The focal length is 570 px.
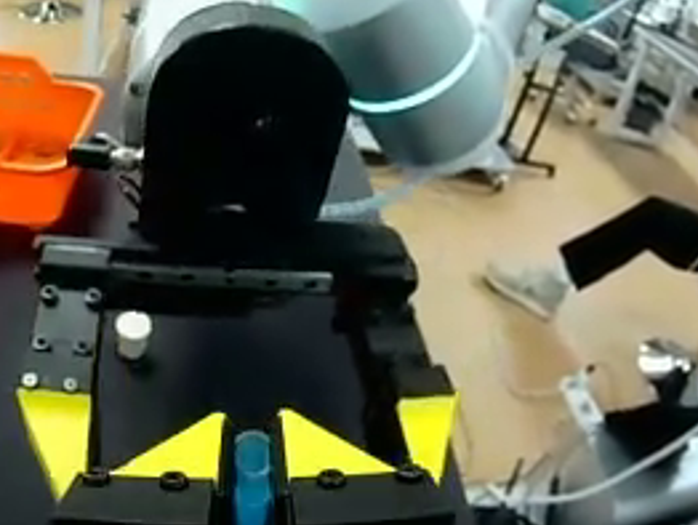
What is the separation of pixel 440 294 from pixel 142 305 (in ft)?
5.11

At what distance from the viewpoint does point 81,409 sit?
5.24 inches

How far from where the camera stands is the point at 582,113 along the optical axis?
351.9cm

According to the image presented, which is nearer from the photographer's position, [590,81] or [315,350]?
[315,350]

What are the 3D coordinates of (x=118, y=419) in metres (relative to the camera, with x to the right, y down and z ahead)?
(-0.132, 0.096, 0.307)

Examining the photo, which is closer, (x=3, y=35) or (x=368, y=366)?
(x=368, y=366)

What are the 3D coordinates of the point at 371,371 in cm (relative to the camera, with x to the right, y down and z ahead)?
(0.8, 3.6, 18.4)

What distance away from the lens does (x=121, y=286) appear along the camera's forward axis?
0.18m

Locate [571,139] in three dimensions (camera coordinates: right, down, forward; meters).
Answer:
(1.326, -0.677, 3.096)

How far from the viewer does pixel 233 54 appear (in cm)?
15.9

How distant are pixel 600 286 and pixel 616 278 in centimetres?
14.0

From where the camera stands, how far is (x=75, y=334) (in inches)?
5.98

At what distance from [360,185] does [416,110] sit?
0.827 feet

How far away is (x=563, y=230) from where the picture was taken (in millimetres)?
2224

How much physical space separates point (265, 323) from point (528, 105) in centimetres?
330.4

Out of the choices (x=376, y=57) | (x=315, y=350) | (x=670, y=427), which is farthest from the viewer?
(x=670, y=427)

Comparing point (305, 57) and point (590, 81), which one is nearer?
point (305, 57)

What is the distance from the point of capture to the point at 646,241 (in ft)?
4.94

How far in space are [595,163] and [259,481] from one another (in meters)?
3.21

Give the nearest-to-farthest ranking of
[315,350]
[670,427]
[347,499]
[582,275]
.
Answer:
[347,499] → [315,350] → [670,427] → [582,275]

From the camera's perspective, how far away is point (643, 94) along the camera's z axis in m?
3.50

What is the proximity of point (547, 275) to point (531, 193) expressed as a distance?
2.570 ft

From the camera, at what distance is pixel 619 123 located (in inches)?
130.64
